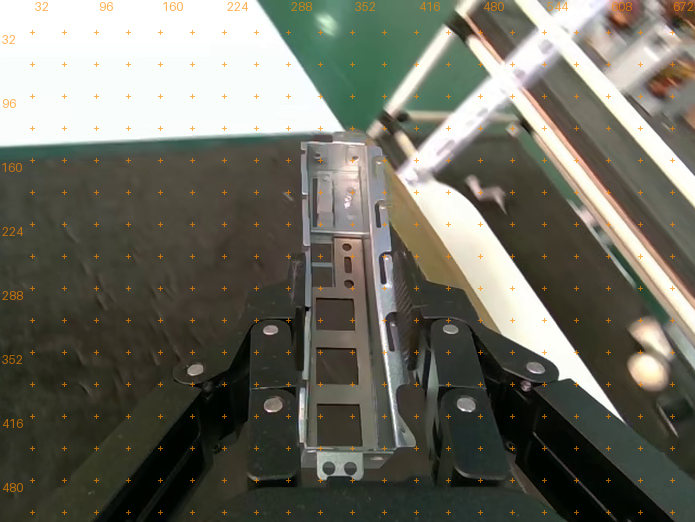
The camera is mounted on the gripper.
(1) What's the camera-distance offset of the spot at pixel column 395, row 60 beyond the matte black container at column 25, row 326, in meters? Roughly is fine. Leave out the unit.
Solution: 1.84
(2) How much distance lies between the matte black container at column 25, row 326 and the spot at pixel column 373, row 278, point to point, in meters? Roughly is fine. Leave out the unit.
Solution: 0.17
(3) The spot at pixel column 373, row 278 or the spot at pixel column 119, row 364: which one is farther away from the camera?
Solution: spot at pixel column 119, row 364
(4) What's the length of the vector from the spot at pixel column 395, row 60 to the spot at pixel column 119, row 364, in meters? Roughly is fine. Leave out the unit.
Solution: 2.07
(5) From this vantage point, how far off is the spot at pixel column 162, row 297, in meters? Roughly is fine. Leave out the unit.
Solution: 0.26
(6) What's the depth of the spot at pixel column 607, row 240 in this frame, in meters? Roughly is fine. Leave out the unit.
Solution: 1.55
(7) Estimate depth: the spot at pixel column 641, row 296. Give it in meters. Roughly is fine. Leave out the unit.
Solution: 1.49
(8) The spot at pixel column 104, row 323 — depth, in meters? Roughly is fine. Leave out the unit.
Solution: 0.23
